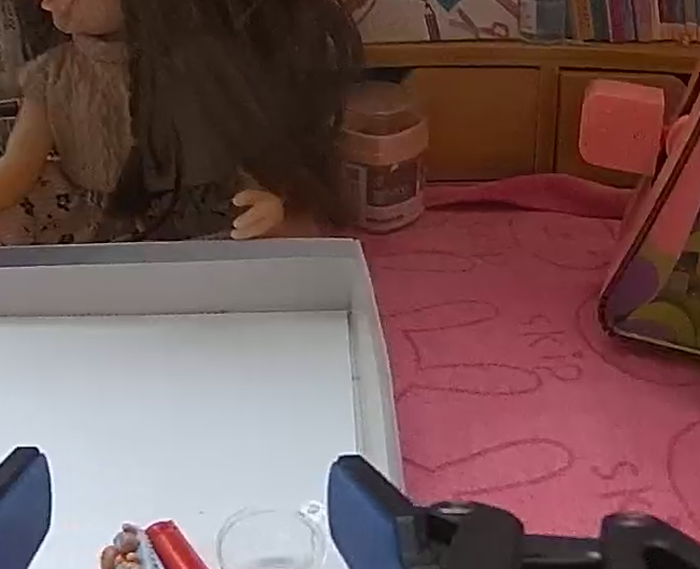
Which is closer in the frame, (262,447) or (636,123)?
(262,447)

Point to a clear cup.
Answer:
(279,568)

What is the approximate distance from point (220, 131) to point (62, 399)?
5.55 inches

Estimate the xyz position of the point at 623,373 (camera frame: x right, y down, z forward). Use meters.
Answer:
(0.115, 0.036, 0.320)

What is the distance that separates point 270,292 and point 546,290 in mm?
134

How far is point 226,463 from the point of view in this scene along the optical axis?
267 millimetres

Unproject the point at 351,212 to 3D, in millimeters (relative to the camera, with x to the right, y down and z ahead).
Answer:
(1, -38, 431)

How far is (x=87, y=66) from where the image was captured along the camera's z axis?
0.382 meters

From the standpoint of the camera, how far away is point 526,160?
0.485m

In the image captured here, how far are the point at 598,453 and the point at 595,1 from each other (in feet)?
1.005

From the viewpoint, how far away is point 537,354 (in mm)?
333

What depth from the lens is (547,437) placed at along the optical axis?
0.284 metres

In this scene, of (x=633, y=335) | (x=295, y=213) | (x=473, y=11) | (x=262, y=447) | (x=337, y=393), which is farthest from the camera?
(x=473, y=11)

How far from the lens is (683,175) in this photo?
29.8 centimetres

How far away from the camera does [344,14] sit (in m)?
0.363

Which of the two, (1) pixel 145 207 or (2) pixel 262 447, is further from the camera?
(1) pixel 145 207

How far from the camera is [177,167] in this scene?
372 mm

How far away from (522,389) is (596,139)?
4.69 inches
